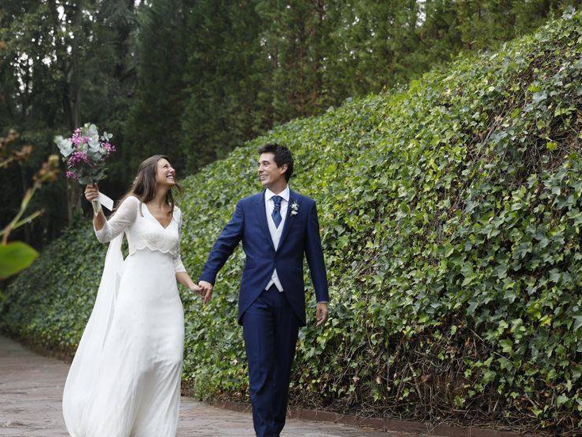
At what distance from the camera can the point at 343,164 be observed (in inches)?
371

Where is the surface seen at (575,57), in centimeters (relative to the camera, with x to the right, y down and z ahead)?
(214, -121, 646)

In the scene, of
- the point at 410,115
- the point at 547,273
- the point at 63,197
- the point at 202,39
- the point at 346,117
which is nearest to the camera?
the point at 547,273

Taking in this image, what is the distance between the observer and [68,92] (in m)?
23.1

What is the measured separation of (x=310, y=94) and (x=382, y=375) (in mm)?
8143

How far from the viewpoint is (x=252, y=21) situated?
16736mm

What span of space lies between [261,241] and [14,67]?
702 inches

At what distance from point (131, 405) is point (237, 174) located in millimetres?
7044

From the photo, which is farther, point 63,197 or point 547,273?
point 63,197

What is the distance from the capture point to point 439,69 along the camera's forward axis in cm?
955

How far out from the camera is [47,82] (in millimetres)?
22279

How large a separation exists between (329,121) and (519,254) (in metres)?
5.37

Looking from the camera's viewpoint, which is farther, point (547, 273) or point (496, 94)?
point (496, 94)

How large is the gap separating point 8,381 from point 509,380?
8.09m

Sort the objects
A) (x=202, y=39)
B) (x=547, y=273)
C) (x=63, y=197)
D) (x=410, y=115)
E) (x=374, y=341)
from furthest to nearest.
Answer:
(x=63, y=197), (x=202, y=39), (x=410, y=115), (x=374, y=341), (x=547, y=273)

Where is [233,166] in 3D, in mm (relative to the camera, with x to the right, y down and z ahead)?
(-868, -779, 12708)

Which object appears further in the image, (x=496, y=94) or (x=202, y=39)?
(x=202, y=39)

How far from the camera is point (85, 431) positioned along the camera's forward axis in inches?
227

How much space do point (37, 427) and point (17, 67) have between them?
16.7m

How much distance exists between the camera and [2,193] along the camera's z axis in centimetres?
2911

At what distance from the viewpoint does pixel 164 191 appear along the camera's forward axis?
6127mm

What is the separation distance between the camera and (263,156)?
6141mm

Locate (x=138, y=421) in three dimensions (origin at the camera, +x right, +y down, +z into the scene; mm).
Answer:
(-1030, 1370, 5714)
